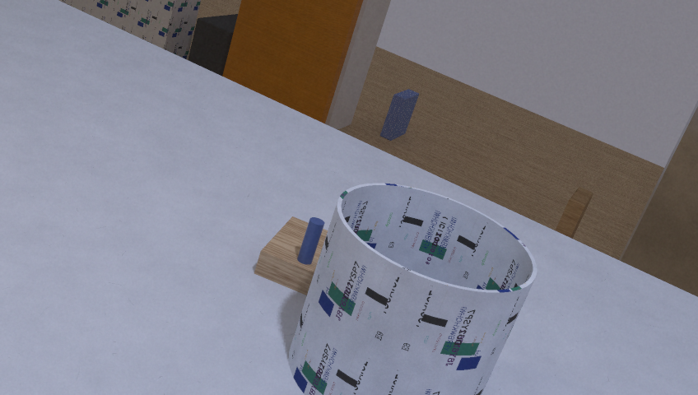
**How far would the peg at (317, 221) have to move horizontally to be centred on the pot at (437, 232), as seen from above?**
roughly 17 cm

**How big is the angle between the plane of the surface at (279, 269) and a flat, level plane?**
roughly 90°

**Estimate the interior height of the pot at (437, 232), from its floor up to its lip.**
roughly 16 cm

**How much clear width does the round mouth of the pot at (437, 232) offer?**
roughly 18 cm

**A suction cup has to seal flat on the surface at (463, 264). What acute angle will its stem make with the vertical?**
roughly 90°

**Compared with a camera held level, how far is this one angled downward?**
roughly 23°

